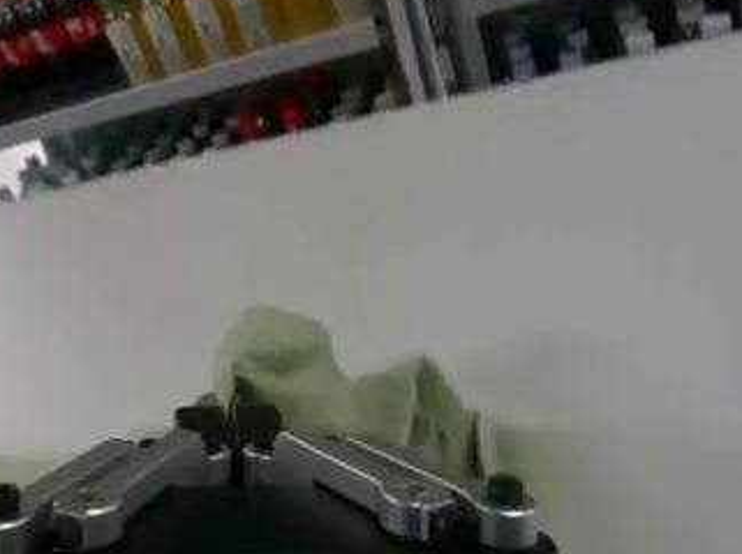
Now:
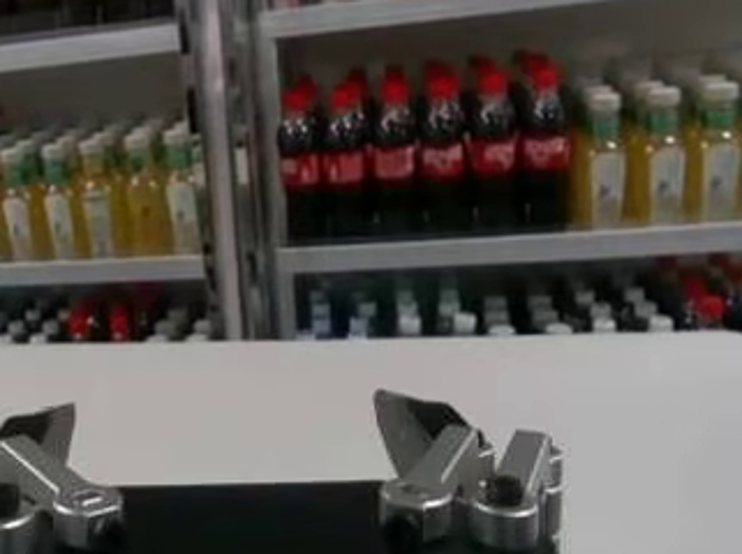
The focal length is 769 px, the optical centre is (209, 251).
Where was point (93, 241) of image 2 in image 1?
[246, 33]
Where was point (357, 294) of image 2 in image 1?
[563, 23]
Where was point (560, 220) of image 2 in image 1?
out of view
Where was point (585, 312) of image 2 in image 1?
out of view
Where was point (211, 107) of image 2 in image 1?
out of view
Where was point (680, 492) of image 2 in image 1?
out of view
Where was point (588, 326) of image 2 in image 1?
out of view
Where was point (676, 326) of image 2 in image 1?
out of view
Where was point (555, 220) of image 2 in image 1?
out of view
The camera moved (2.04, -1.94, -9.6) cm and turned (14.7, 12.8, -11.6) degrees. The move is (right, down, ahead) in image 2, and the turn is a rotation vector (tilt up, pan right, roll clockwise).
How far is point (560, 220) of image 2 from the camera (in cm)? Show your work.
Same point in image 1: out of view, so can't triangulate
Depth ~ 112.2 cm
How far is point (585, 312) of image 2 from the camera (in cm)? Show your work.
Same point in image 1: out of view, so can't triangulate
Depth ~ 118.2 cm
